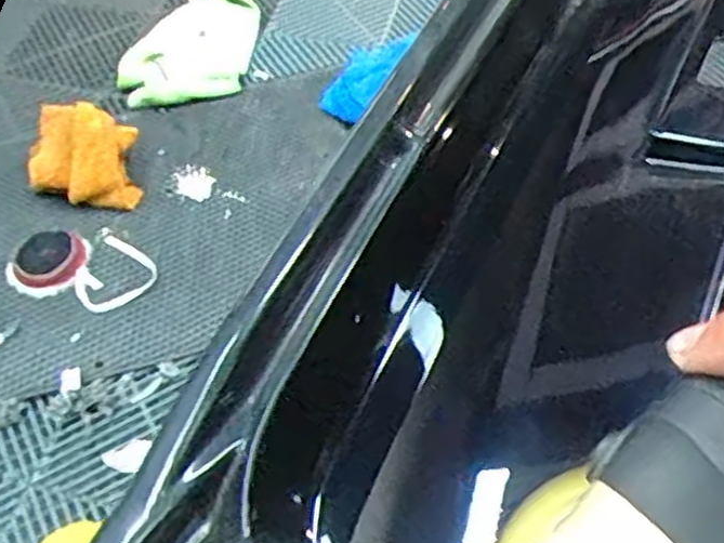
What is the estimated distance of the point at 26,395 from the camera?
906 mm

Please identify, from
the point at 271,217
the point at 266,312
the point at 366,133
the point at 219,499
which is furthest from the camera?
the point at 271,217

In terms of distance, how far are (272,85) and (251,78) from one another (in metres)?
0.04

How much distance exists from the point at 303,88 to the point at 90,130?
31.1 centimetres

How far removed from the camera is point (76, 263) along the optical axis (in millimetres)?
990

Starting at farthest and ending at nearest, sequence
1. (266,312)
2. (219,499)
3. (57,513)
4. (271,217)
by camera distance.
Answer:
(271,217) > (57,513) > (266,312) > (219,499)

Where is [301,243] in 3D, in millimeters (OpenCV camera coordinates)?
(-33, -15, 435)

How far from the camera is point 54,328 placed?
95.5 cm

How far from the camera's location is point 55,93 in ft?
4.19

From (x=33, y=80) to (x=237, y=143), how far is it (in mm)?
401

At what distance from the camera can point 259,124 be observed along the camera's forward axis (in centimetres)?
111.1

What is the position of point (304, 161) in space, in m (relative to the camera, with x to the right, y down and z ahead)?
(-0.077, -0.148, 1.071)

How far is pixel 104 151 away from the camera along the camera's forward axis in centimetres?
105.2

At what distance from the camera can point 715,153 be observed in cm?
47.8

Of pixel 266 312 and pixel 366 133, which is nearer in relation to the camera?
pixel 266 312

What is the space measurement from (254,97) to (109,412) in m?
0.51

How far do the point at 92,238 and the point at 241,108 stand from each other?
11.32 inches

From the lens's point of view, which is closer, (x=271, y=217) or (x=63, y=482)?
(x=63, y=482)

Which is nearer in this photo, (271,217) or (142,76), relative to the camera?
(271,217)

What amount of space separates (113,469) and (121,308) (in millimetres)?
211

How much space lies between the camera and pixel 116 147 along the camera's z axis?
1059 millimetres

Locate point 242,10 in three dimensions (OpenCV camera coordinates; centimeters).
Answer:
(-19.0, -41.6, 126.3)

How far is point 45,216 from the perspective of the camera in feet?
3.42
